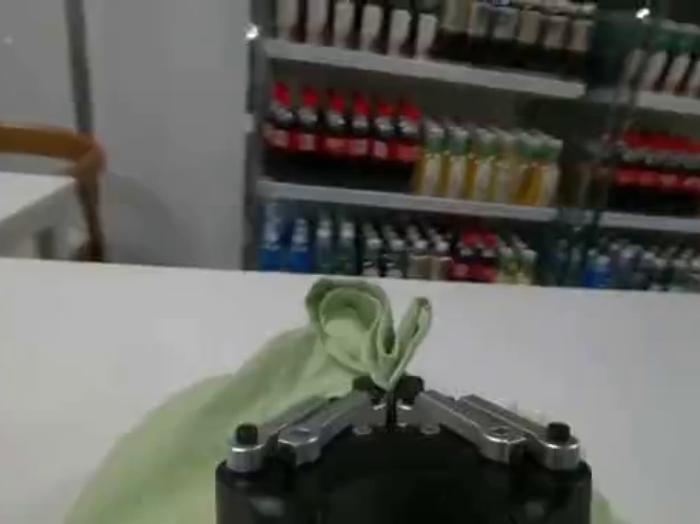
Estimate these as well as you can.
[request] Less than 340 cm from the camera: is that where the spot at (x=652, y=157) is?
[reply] Yes
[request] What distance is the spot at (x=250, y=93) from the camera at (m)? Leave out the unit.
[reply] 1.121
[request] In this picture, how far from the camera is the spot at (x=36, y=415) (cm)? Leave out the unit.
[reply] 35.0
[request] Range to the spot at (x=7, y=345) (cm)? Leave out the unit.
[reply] 42.1
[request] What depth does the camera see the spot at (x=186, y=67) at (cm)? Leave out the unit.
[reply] 168.9
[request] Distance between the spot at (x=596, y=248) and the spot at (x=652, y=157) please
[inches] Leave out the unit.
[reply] 13.4
